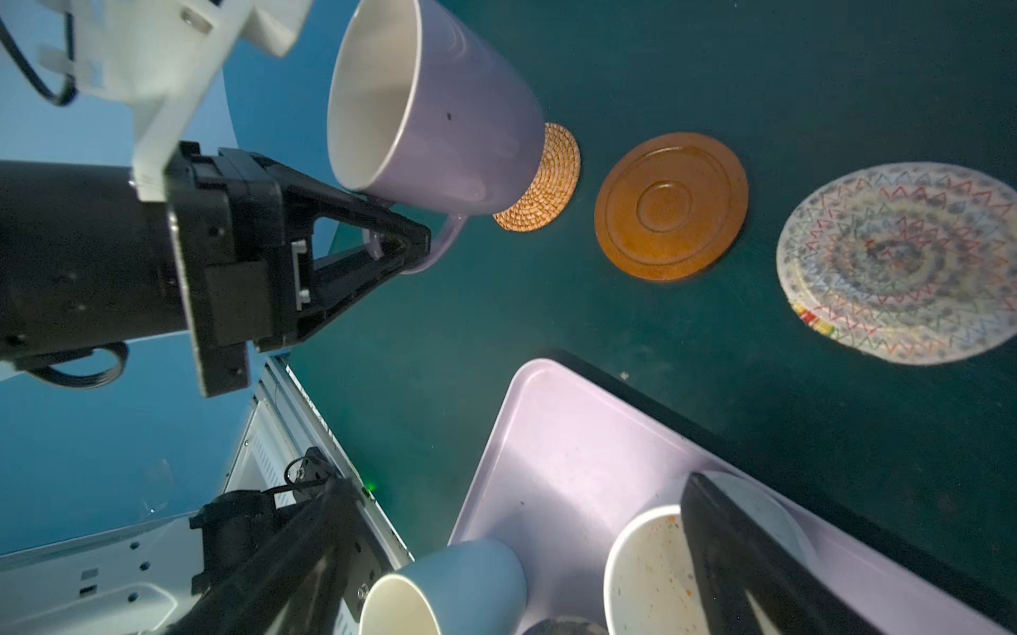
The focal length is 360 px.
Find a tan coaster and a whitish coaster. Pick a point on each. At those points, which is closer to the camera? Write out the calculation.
Tan coaster: pixel (550, 181), depth: about 34.1 cm
Whitish coaster: pixel (902, 263), depth: about 19.7 cm
Depths: 19.7 < 34.1
Answer: whitish coaster
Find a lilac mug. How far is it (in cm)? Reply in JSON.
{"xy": [440, 126], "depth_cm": 14.7}
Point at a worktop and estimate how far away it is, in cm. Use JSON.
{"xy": [825, 82], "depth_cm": 23.6}
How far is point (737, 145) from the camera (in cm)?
26.0
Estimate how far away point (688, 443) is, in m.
0.238
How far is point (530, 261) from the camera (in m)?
0.344
